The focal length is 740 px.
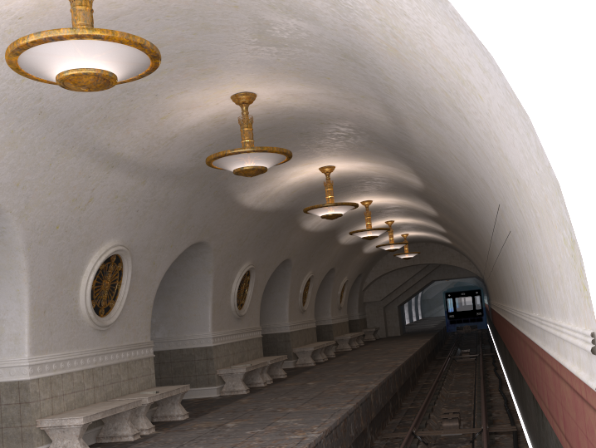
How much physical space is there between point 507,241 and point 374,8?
3.69m

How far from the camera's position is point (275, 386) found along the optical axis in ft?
49.6

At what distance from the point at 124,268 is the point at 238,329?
5.71 metres

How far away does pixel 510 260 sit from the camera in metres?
8.31

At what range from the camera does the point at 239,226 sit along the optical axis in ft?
46.4

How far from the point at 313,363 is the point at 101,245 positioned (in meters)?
11.2

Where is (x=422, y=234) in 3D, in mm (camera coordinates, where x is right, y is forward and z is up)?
(4701, 27647, -409)

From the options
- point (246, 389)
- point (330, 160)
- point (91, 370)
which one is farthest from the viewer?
point (246, 389)

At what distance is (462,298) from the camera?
3947 cm

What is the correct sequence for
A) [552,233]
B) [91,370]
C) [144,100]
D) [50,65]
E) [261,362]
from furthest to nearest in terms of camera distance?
[261,362] > [91,370] > [144,100] > [50,65] > [552,233]

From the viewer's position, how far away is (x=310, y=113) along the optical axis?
374 inches

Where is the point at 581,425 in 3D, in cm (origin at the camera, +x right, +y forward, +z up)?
(157, 400, -111)

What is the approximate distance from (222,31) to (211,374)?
8915 millimetres

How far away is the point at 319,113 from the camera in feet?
31.1

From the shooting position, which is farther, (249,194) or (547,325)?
(249,194)

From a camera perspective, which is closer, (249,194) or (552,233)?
(552,233)

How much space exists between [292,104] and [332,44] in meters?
2.86

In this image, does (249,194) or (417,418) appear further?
(417,418)

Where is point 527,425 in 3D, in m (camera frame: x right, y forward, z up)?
(3.92, 12.39, -3.44)

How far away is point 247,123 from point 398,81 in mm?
2706

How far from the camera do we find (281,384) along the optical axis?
15334mm

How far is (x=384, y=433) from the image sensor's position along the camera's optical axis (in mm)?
14098

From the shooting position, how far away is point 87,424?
8436 mm
